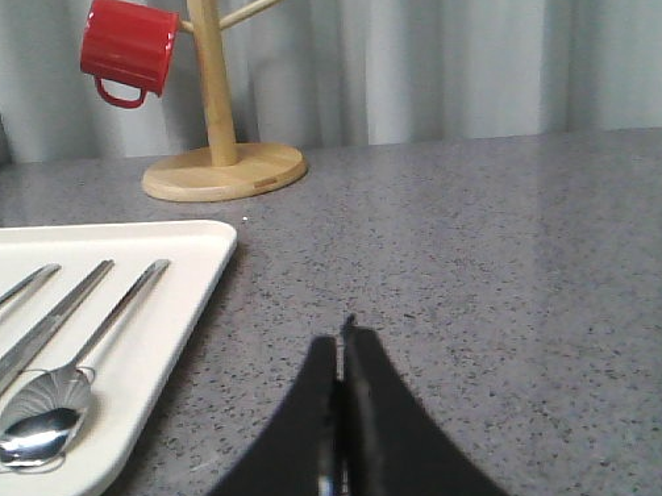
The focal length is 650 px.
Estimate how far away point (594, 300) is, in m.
0.344
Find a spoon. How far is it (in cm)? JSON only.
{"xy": [42, 416], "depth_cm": 27.0}
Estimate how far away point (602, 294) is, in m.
0.349
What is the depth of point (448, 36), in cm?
64.1
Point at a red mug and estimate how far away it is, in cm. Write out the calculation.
Position in the image: (128, 37)
Opposite edges: (82, 44), (168, 64)
Size in the image = √((168 - 82)² + (64 - 44)²) = 88 px
Real size ≈ 6.6 cm
Depth = focal length · real size / size in the image = 650 · 6.6 / 88 = 48.8 cm
